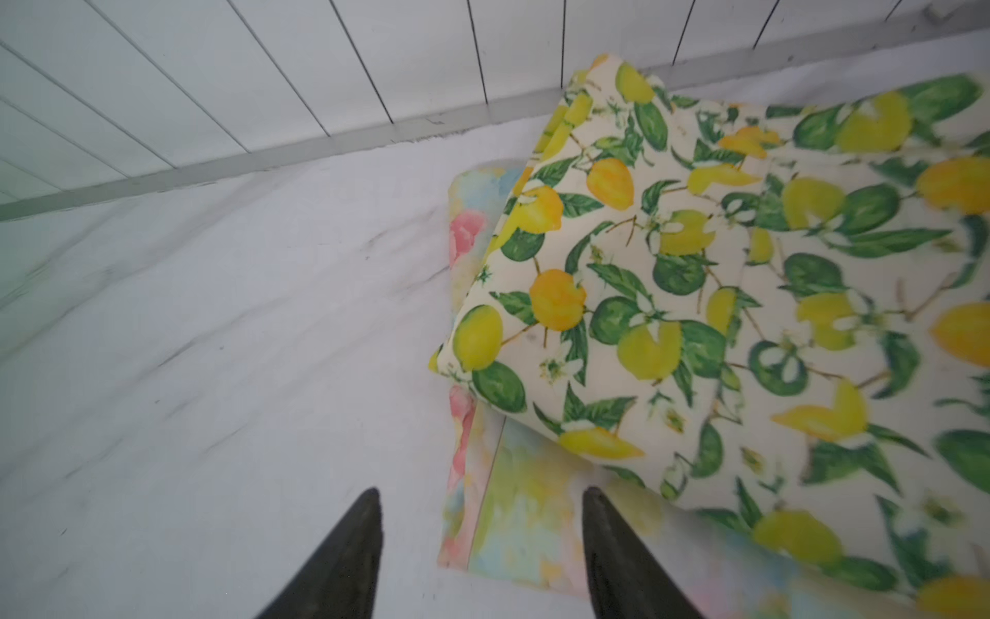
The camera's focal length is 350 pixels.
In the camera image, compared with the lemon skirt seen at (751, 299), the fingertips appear lower.
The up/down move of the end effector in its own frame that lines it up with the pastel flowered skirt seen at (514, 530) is 50 mm down.
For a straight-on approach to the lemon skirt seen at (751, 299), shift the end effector 108 mm right and 29 mm up.
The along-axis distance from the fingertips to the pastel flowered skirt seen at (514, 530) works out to 24 mm.
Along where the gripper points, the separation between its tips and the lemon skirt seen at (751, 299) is 60 mm.
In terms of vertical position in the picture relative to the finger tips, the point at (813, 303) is further up.
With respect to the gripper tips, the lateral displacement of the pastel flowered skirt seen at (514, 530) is 15 mm right.
